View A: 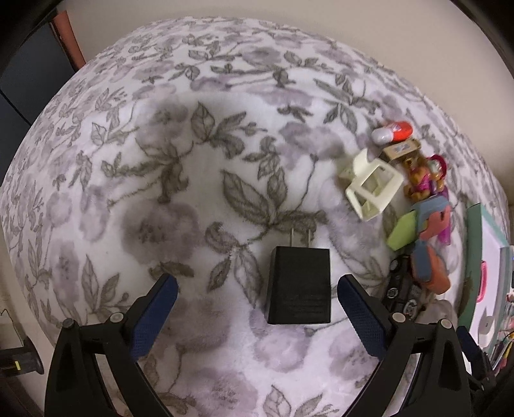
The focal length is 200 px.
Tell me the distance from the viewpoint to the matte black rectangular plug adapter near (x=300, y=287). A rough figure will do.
0.12 metres

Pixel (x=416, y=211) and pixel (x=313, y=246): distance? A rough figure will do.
0.11 metres

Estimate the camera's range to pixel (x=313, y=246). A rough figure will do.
0.15 metres

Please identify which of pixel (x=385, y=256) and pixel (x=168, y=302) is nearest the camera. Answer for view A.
pixel (x=168, y=302)

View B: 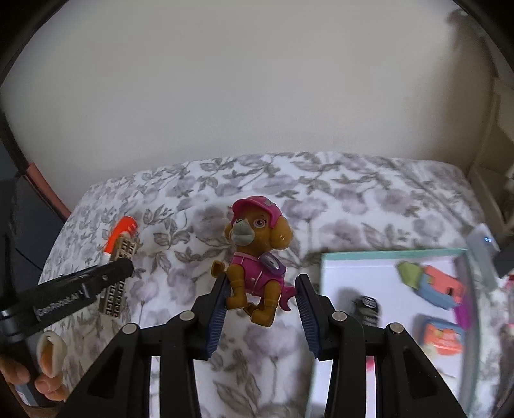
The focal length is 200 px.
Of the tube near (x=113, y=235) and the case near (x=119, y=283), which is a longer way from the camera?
the tube

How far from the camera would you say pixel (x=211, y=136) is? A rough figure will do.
0.43 metres

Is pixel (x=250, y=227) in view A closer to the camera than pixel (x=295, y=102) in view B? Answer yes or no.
yes

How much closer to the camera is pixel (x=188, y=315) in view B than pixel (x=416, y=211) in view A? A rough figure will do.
0.06 metres

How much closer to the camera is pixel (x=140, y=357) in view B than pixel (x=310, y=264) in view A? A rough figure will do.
0.07 metres

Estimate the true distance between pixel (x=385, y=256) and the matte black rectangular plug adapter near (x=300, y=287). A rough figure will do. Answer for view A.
0.10 metres

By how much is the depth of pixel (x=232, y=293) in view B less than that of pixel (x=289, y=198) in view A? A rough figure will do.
0.04 metres

